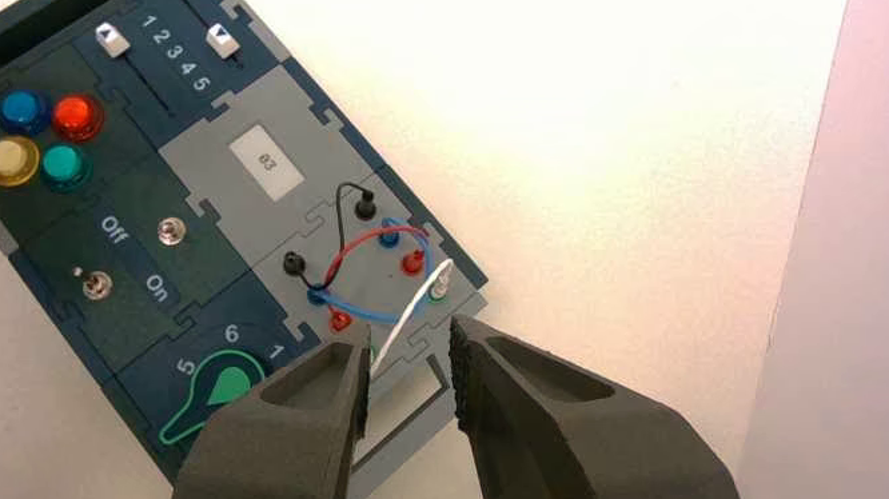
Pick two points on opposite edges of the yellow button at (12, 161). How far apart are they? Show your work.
Real size ≈ 3.2 cm
Edges: (12, 136), (12, 187)
Size in the image = 187 − 136 = 51 px
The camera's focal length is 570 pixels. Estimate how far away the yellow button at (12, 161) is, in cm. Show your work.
Distance from the camera = focal length × real size / size in the image = 570 × 3.2 / 51 = 35.8 cm
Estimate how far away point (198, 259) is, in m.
0.351
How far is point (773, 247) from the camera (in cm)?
46.7
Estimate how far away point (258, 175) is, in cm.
36.6
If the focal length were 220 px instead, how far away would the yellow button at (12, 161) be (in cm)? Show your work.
Distance from the camera = focal length × real size / size in the image = 220 × 3.2 / 51 = 13.8 cm
